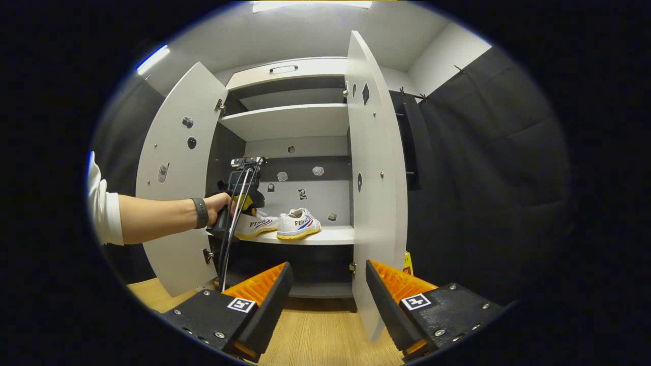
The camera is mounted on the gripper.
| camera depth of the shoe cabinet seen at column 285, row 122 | 58 centimetres. |
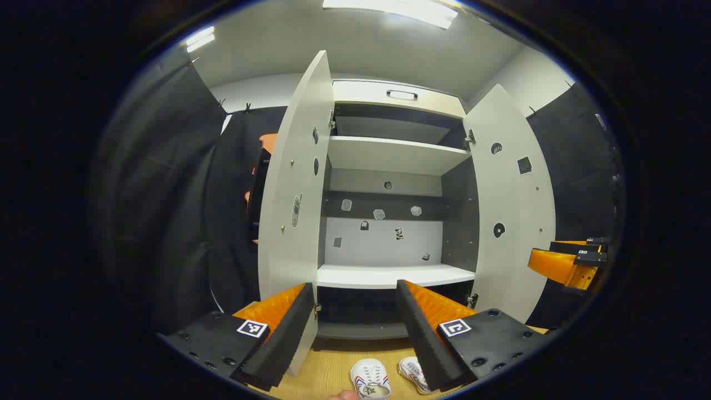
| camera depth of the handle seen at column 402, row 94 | 51 centimetres. |
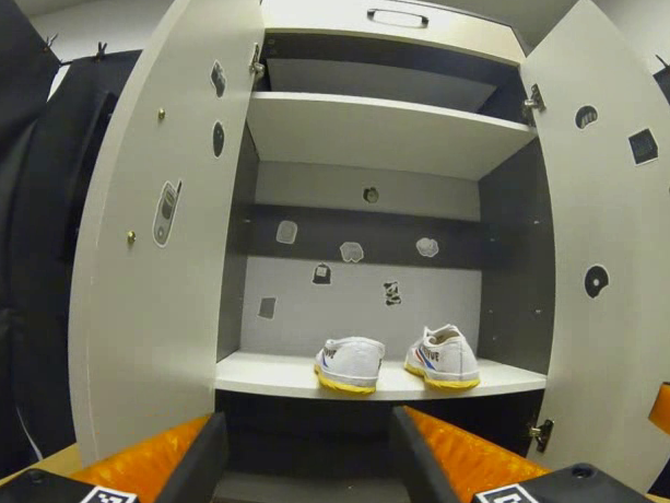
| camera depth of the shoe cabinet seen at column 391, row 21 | 50 centimetres. |
